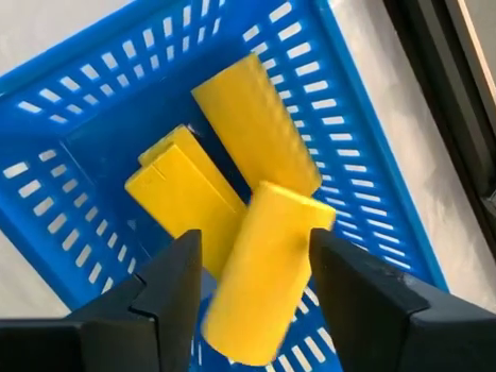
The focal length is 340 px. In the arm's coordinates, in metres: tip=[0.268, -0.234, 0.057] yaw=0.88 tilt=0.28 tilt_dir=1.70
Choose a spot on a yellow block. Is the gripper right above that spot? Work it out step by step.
Yellow block: pixel (268, 271)
Going straight down, the gripper lands at: (264, 245)
Offset right in the picture ≈ 0.001 m
Offset up in the picture ≈ -0.008 m
Picture right, in the arm's axes = (cos(yaw), sin(yaw)) = (cos(0.88), sin(0.88)) = (0.637, 0.771)
Picture up, in the arm's axes = (-sin(yaw), cos(yaw)) = (-0.771, 0.637)
Move = offset right × picture right + offset up × picture up = 0.001 × (0.637, 0.771) + (-0.008) × (-0.771, 0.637) = (0.007, -0.004) m
Target = tip + move = (0.268, -0.234) + (0.007, -0.004) = (0.275, -0.238) m
Distance to move = √(0.007² + (-0.004)²) = 0.008 m
Lined up (within 0.02 m)? 0.008 < 0.02, so yes
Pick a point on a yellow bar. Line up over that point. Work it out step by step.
Yellow bar: pixel (175, 192)
Going straight down, the gripper lands at: (264, 245)
Offset right in the picture ≈ -0.027 m
Offset up in the picture ≈ 0.014 m
Picture right, in the arm's axes = (cos(yaw), sin(yaw)) = (cos(0.88), sin(0.88)) = (0.637, 0.771)
Picture up, in the arm's axes = (-sin(yaw), cos(yaw)) = (-0.771, 0.637)
Move = offset right × picture right + offset up × picture up = -0.027 × (0.637, 0.771) + 0.014 × (-0.771, 0.637) = (-0.028, -0.012) m
Target = tip + move = (0.268, -0.234) + (-0.028, -0.012) = (0.240, -0.246) m
Distance to move = √((-0.028)² + (-0.012)²) = 0.030 m
Lined up already (within 0.02 m)? 0.030 ≥ 0.02, so no
